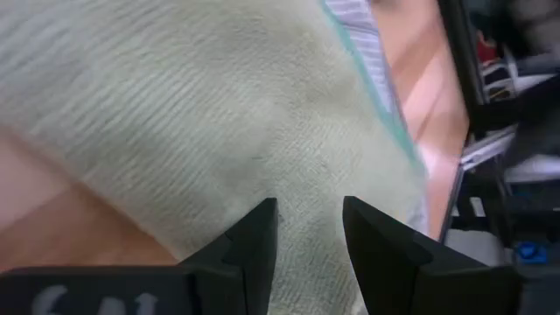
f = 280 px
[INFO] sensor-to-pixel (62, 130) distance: 76 mm
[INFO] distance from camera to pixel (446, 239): 307 mm
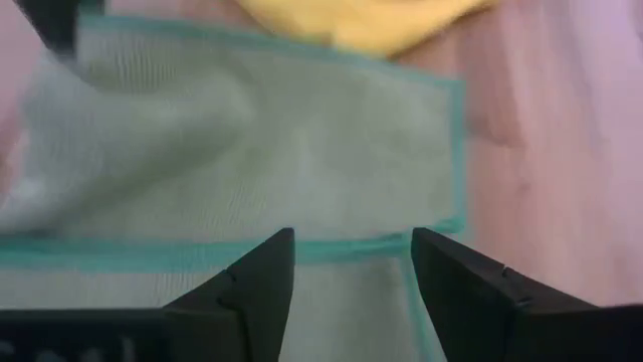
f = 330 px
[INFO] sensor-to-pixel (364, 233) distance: 151 mm
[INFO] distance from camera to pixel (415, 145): 174 mm
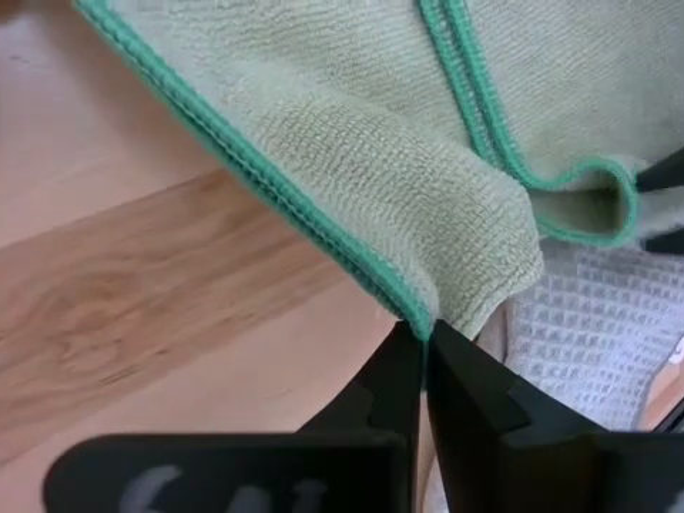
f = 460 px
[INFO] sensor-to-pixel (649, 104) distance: 201 mm
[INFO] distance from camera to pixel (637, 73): 196 mm
